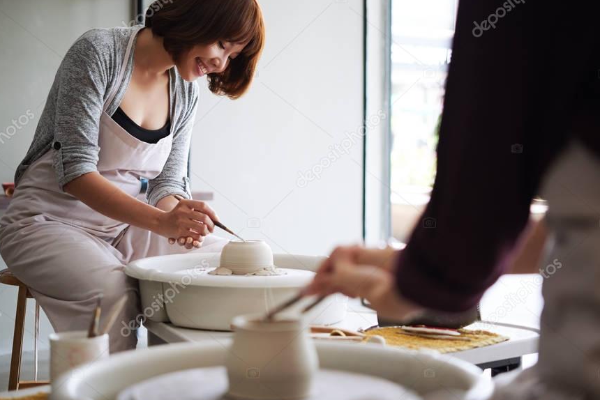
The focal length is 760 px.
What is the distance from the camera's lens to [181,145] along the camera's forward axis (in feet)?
7.07

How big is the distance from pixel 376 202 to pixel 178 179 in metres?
2.37

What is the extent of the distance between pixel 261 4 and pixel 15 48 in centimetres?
124

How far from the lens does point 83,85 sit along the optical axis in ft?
5.92

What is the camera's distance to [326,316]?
156 cm

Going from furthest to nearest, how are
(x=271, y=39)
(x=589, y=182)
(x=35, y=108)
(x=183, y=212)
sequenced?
(x=271, y=39), (x=35, y=108), (x=183, y=212), (x=589, y=182)

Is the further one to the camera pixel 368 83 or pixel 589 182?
pixel 368 83

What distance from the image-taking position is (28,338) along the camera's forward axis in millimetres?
3263

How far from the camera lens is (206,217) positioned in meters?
1.75

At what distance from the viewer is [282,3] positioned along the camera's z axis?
3880 millimetres

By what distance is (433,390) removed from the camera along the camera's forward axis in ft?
2.68

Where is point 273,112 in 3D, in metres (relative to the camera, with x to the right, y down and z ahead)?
(-0.13, -0.45, 3.88)

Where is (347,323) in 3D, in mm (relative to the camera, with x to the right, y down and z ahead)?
(104, 270, 1672)

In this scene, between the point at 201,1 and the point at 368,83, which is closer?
the point at 201,1

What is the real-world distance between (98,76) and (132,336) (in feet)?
2.03

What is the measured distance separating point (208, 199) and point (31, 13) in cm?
106

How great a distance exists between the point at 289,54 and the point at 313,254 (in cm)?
110

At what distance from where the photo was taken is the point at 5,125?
313 cm

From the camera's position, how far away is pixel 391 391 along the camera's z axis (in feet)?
2.64

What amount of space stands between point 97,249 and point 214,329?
1.41 feet

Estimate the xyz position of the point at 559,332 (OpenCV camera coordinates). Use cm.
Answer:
(20, 10, 60)

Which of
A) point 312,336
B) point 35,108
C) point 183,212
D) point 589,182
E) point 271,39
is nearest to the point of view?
point 589,182

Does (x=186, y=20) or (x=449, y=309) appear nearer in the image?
(x=449, y=309)
